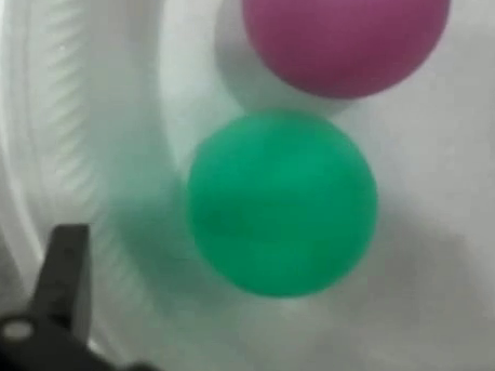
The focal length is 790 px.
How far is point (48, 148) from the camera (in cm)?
17.0
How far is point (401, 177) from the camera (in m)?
0.192
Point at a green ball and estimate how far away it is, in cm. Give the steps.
Position in the image: (284, 190)
Endpoints: (188, 204), (376, 204)
Apparent size = 376 − 188 = 188 px
Physical size ≈ 4.0 cm
Depth = focal length × physical size ÷ apparent size = 790 × 4.0 ÷ 188 = 16.8 cm
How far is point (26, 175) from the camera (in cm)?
16.8
